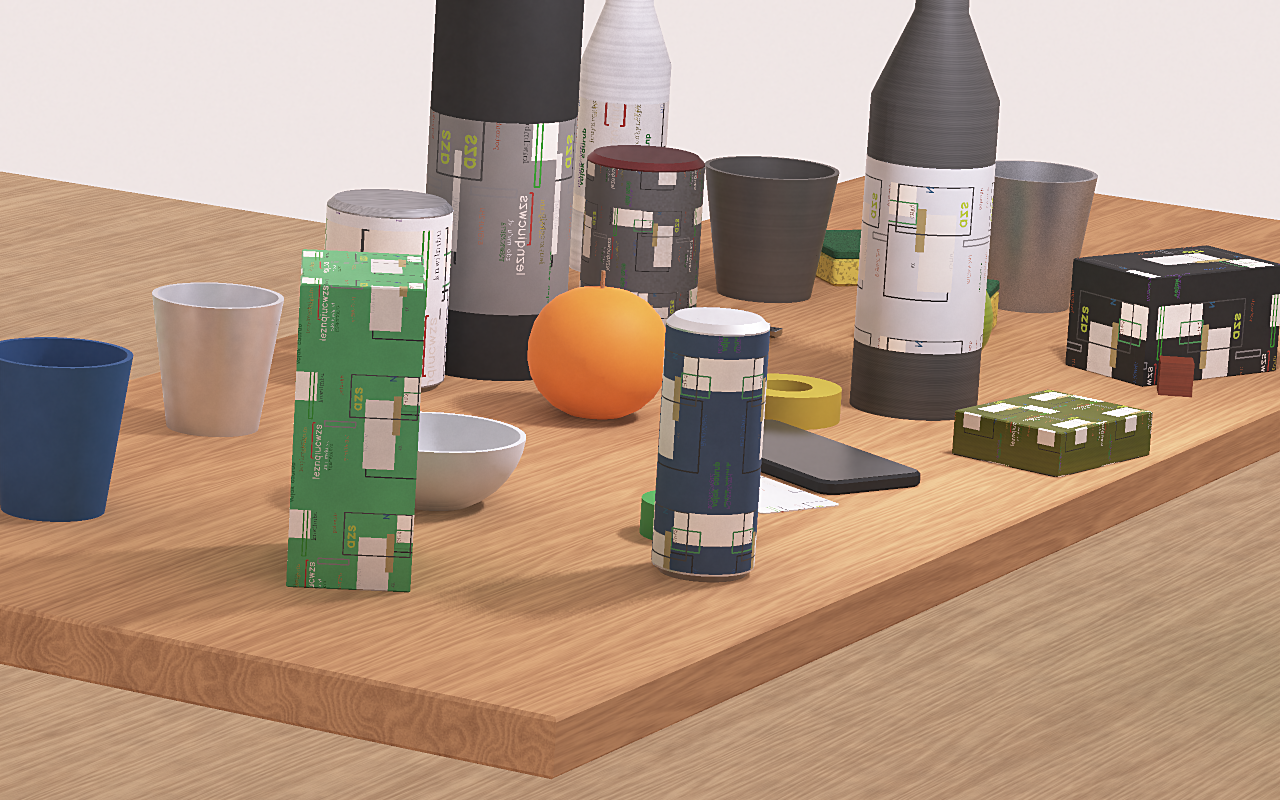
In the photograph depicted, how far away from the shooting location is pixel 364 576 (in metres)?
2.671

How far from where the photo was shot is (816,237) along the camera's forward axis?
347.3 centimetres

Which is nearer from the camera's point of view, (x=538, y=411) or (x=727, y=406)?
(x=727, y=406)

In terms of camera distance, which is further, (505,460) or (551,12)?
(551,12)

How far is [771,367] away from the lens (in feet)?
10.733

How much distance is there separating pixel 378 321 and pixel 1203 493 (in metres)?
4.470

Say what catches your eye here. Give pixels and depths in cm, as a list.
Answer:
- phone (828, 463): 298.2 cm
- block (1175, 376): 325.7 cm

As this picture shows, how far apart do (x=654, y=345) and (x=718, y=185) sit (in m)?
0.409

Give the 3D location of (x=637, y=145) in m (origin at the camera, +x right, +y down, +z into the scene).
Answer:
(-0.002, -0.160, 3.377)

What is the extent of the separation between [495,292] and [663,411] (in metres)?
0.460

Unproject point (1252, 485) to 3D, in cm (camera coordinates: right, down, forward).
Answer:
(81.0, 11.3, 709.1)

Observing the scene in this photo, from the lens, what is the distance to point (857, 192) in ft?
12.814

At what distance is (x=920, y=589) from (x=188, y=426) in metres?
0.447

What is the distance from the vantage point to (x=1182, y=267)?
10.850 feet

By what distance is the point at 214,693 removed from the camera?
255.2 centimetres

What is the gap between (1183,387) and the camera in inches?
128.26

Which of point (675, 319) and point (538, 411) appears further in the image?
point (538, 411)

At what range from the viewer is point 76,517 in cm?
277.9
